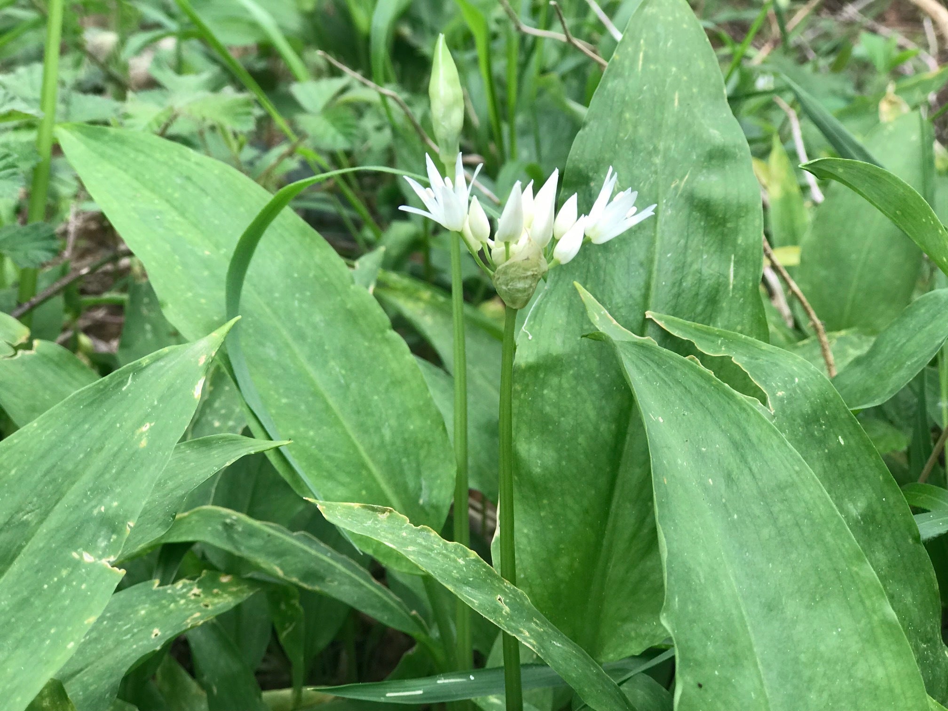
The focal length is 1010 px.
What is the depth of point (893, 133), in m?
0.365
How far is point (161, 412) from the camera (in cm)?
21.1
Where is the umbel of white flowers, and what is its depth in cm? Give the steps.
Pixel: (525, 225)
Opposite edges: (400, 209), (652, 214)
Size in the image = √((652 - 400)² + (214 - 209)²) = 252 px
Real size ≈ 5.9 cm
Distance from the camera = focal length × real size / size in the image = 1010 × 5.9 / 252 = 23.6 cm
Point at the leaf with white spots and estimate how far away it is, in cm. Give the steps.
Pixel: (296, 561)
Opposite edges: (182, 514), (423, 624)
Size in the image = √((423 - 182)² + (624 - 514)²) = 265 px
Real size ≈ 7.4 cm
Distance from the camera = focal length × real size / size in the image = 1010 × 7.4 / 265 = 28.2 cm
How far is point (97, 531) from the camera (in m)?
0.205
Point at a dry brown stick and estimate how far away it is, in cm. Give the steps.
Pixel: (403, 108)
Opposite edges: (318, 49), (500, 201)
Size in the image = √((500 - 318)² + (201 - 49)²) = 237 px
Real size ≈ 8.7 cm
Distance from the camera = focal length × real size / size in the image = 1010 × 8.7 / 237 = 37.1 cm
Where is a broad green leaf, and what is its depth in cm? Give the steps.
Pixel: (278, 319)
Opposite edges: (90, 126), (446, 513)
Size in the image = √((446 - 90)² + (513 - 126)²) = 526 px
Real size ≈ 15.0 cm
Distance from the camera = focal length × real size / size in the image = 1010 × 15.0 / 526 = 28.8 cm
